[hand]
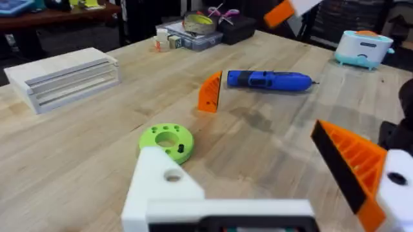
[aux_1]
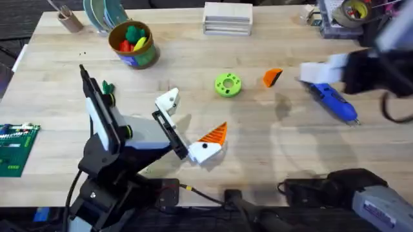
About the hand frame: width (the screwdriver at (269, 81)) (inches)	1.7
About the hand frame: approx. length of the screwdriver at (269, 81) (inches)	8.6
